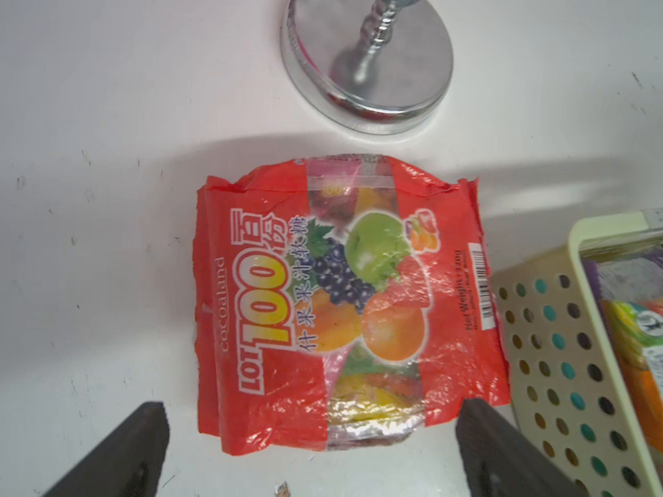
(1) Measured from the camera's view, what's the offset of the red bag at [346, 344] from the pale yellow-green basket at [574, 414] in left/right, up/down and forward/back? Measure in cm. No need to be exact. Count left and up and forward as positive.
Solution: (+13, +4, -2)
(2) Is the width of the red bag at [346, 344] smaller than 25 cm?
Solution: Yep.
